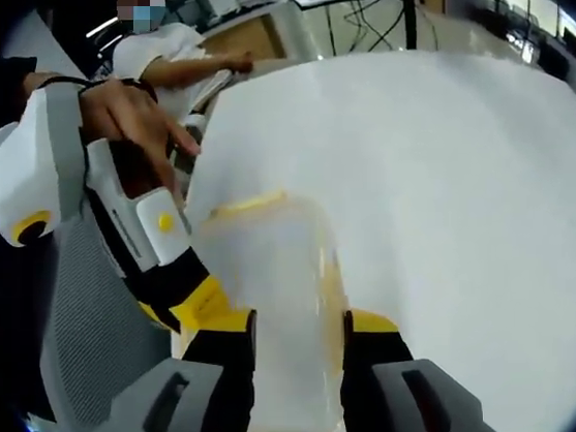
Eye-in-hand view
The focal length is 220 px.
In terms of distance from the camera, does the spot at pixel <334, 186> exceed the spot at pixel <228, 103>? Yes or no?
No
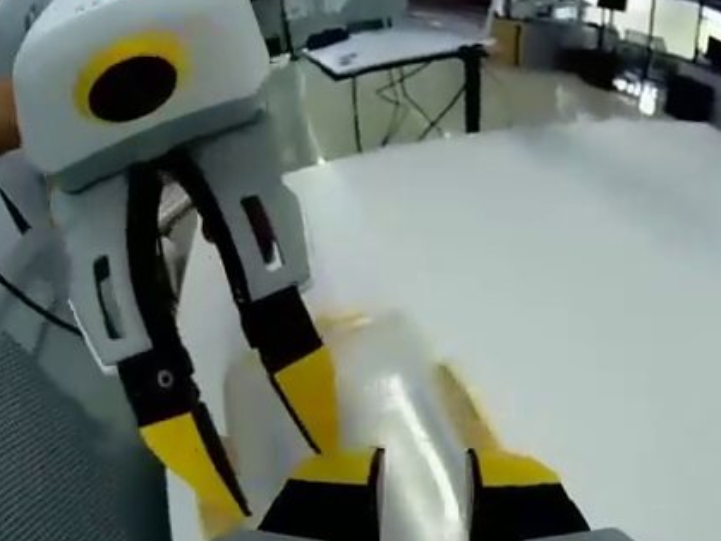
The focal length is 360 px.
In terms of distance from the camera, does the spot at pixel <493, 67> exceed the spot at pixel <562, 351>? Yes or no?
Yes
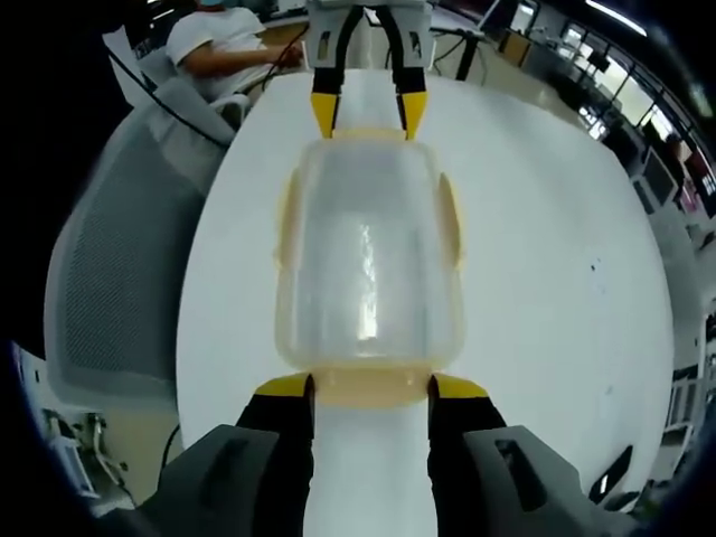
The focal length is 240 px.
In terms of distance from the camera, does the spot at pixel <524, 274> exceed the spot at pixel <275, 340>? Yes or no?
Yes
